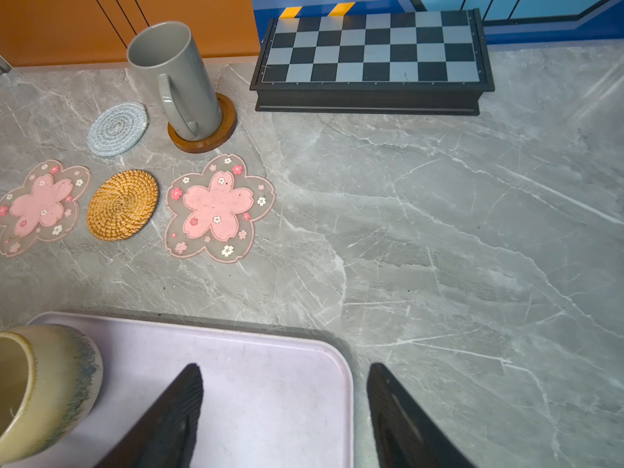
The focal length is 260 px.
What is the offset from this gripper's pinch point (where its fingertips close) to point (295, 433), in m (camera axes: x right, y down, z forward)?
(-0.007, 0.123, 0.150)

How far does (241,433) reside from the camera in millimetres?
246

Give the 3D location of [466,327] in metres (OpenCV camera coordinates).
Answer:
(0.150, 0.085, 0.279)

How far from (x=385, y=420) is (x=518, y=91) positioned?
46.5 centimetres

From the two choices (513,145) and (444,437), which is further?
(513,145)

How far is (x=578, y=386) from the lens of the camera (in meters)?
0.259

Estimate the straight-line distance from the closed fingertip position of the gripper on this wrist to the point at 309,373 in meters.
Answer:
0.186

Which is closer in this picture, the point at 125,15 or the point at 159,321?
the point at 159,321

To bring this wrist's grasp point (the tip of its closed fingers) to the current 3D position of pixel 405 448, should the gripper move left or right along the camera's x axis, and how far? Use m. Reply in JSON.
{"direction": "right", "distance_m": 0.034}

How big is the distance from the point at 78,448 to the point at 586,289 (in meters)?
0.524

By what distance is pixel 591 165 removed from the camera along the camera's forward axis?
0.341 metres

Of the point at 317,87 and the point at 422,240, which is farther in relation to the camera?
the point at 317,87

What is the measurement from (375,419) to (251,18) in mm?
543

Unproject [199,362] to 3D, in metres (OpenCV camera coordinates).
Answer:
(-0.120, 0.126, 0.269)

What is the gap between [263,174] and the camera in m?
0.360

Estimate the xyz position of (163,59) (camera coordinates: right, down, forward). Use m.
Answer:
(-0.196, -0.215, 0.322)

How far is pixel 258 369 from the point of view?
266 millimetres

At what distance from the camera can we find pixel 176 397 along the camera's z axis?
2.87 inches

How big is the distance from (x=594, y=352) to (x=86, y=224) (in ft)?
1.941

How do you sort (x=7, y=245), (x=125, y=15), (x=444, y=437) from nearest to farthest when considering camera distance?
1. (x=444, y=437)
2. (x=7, y=245)
3. (x=125, y=15)

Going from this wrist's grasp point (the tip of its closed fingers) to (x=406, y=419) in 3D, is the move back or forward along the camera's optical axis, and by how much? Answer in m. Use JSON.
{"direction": "back", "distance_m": 0.024}

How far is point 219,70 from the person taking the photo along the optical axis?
449mm

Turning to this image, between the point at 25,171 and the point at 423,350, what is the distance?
0.626 metres

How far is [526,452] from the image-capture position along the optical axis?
9.54 inches

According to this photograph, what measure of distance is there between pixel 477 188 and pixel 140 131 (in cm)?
49.0

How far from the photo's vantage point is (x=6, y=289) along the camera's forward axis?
1.013 ft

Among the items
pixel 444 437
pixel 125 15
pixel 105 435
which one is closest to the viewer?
pixel 444 437
